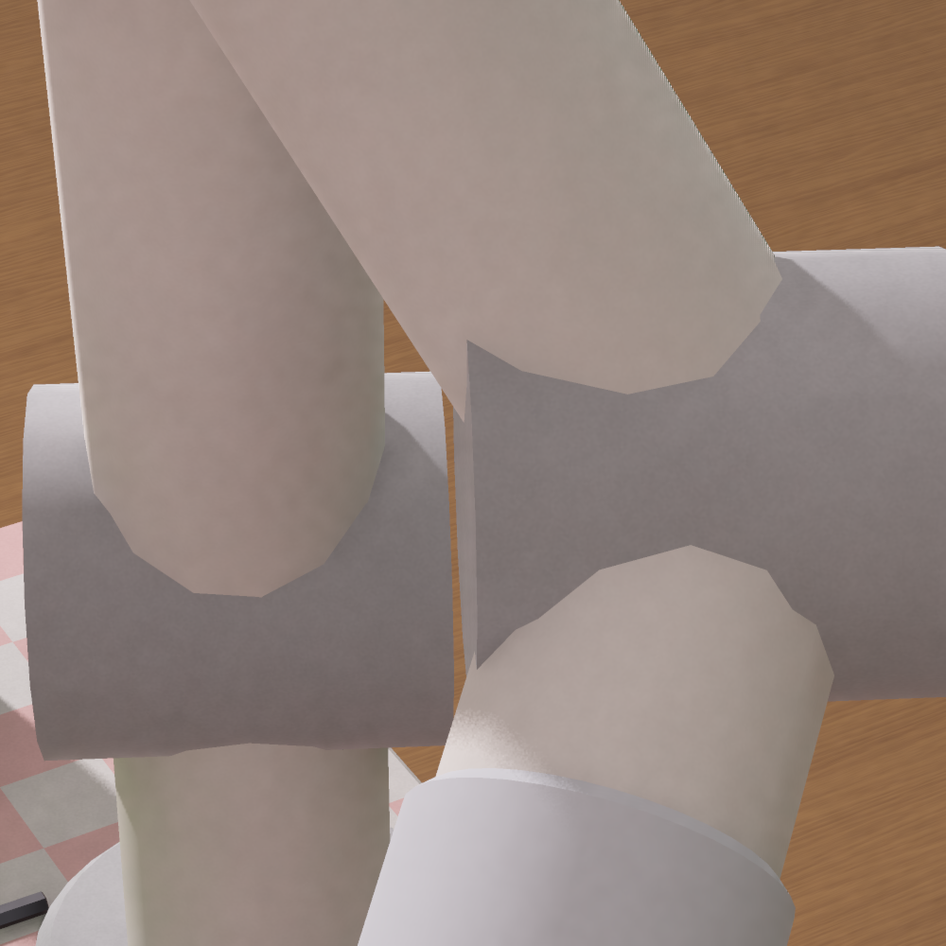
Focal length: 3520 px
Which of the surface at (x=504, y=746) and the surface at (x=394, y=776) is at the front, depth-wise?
the surface at (x=504, y=746)
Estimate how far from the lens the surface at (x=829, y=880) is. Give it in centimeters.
around 218.9 cm
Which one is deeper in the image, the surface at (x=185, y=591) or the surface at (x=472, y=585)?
the surface at (x=185, y=591)
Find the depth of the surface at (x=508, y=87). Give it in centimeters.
around 57.0 cm
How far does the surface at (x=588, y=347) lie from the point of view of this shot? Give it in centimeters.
around 58.3 cm
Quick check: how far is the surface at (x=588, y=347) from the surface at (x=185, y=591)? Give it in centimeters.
around 15.6 cm
